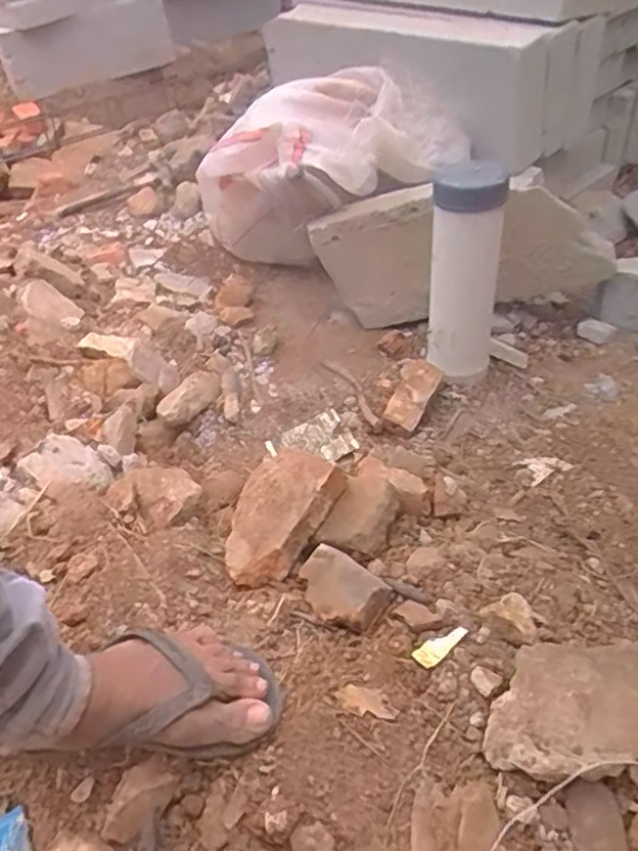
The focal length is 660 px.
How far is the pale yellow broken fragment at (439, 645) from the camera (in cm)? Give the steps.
Edge pixels: (417, 664), (464, 627)
Actual size ≈ 5.4 cm
Apparent size = √((464 - 417)² + (664 - 627)²) = 60 px
Depth = focal length · actual size / apparent size = 660 · 5.4 / 60 = 59.4 cm
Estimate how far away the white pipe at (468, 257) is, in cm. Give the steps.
Edge pixels: (472, 161), (464, 379)
Actual size ≈ 29.8 cm
Apparent size = √((472 - 464)² + (379 - 161)²) = 218 px
Depth = focal length · actual size / apparent size = 660 · 29.8 / 218 = 90.2 cm
